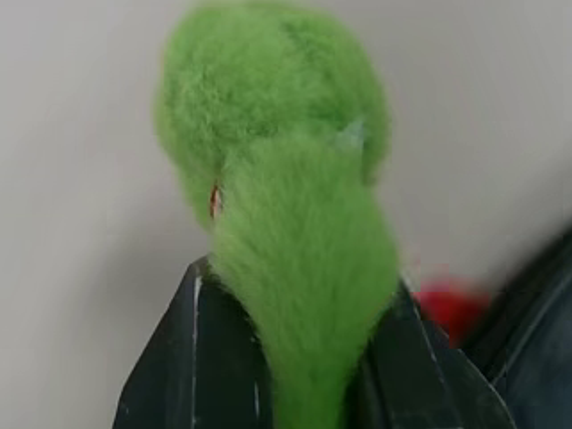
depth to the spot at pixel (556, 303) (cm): 13.5
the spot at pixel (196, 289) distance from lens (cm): 7.6
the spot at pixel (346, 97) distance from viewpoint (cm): 8.5
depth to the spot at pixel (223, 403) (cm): 6.3
